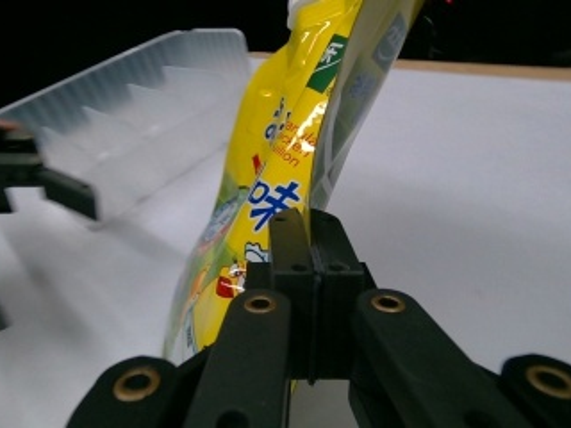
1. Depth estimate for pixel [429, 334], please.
0.064 m
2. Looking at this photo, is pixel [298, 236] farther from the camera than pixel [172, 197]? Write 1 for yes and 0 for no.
0
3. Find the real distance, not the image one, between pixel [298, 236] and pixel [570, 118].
0.330 m
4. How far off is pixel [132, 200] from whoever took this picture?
0.349 m
